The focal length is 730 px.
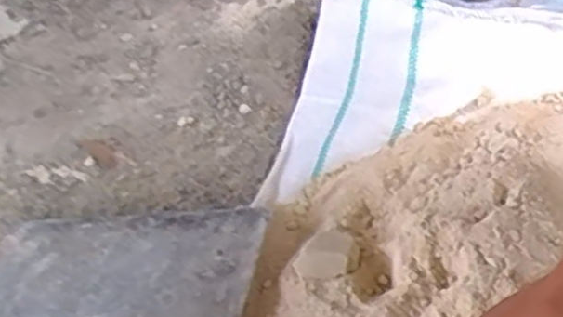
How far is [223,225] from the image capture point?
0.590 metres

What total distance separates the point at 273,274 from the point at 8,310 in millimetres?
201

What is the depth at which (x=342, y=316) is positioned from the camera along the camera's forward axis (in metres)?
0.498

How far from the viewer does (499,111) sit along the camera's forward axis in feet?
2.223

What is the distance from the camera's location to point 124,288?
22.44 inches

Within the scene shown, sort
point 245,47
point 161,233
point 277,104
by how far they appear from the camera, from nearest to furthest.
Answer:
point 161,233, point 277,104, point 245,47

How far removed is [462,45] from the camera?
711 mm

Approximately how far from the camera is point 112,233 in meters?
0.621

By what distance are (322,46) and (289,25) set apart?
110 millimetres

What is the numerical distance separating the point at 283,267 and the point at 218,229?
0.064m

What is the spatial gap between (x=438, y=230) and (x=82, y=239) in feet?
0.956

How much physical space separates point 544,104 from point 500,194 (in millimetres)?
177

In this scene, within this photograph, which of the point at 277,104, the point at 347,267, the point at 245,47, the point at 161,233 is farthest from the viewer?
the point at 245,47

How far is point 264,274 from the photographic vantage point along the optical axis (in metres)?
0.549

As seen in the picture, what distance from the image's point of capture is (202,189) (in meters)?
0.683

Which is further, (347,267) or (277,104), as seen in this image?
(277,104)

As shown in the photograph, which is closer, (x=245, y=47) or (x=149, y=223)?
(x=149, y=223)

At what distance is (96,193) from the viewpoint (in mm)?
707

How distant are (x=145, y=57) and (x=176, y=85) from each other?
0.071 metres

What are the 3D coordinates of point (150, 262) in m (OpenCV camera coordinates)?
(-0.097, 0.080, 0.581)

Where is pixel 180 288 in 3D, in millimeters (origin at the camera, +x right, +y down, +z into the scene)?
(-71, 96, 553)

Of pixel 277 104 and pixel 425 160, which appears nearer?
pixel 425 160

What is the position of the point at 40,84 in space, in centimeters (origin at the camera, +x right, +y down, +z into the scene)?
(-24.1, -7.4, 81.8)
